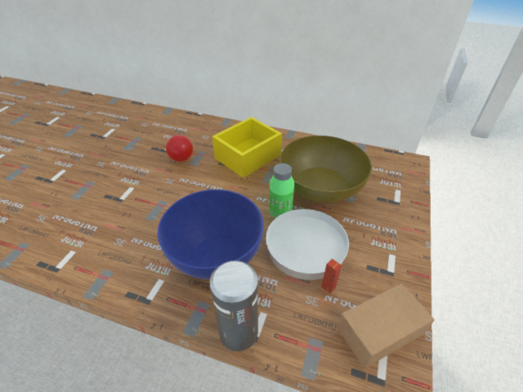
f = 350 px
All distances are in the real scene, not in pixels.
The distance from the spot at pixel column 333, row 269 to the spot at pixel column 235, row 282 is 163mm.
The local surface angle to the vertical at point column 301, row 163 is 49°.
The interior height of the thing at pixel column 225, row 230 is 72mm.
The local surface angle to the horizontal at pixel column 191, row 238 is 44°.
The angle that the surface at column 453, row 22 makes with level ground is 90°.
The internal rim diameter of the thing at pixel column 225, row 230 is 150mm.
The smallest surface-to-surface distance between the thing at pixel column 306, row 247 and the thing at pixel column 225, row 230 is 23mm.
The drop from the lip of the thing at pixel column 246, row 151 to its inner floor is 50mm.
